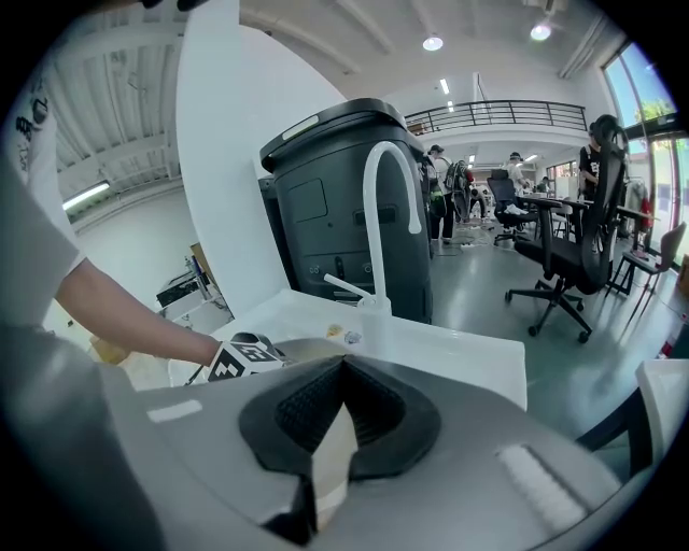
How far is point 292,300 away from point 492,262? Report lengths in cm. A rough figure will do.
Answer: 213 centimeters
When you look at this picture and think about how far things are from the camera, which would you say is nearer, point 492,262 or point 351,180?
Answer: point 351,180
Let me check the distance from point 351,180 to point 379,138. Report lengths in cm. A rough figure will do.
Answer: 14 centimeters
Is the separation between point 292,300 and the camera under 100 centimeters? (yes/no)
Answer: yes
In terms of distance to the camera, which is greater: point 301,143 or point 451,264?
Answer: point 451,264
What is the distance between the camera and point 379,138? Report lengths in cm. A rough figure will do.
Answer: 36 centimeters
